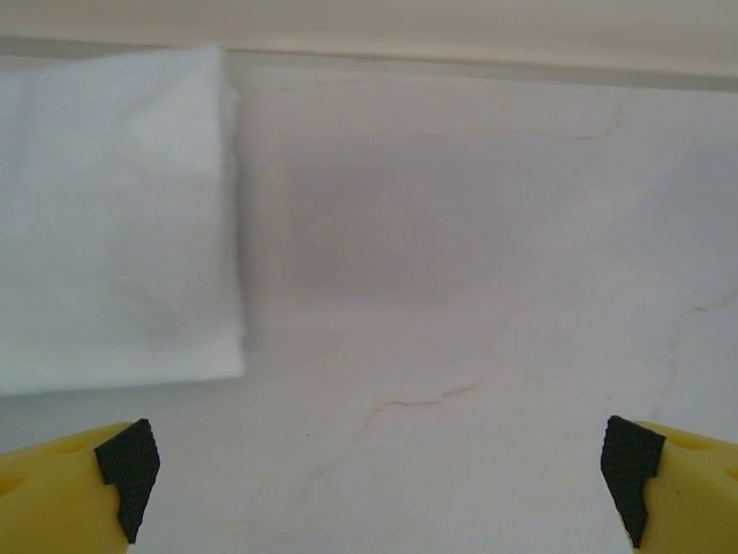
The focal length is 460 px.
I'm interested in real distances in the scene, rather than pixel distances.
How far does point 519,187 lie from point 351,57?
19.6 centimetres

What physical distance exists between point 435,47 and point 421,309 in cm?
26.6

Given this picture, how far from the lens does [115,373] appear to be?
9.48 inches

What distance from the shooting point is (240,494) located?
256 mm

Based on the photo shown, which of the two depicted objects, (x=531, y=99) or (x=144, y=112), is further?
(x=531, y=99)

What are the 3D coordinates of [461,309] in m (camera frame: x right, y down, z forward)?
(0.065, 0.023, 0.318)

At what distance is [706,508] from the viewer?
66 mm

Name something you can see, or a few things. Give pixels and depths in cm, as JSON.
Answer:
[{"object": "folded white t-shirt", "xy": [115, 219], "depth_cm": 25.8}]

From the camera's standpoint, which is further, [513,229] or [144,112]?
[513,229]

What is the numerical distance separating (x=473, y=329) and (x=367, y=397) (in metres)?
0.09

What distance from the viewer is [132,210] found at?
0.26 m

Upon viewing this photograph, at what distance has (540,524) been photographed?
0.871 feet

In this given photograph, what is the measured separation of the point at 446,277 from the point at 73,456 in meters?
0.28

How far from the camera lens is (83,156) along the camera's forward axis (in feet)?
0.88

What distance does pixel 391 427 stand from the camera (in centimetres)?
28.0

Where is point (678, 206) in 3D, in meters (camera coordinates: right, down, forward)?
(0.261, -0.059, 0.380)

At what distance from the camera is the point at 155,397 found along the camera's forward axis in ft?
0.90

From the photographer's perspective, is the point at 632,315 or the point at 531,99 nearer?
the point at 632,315
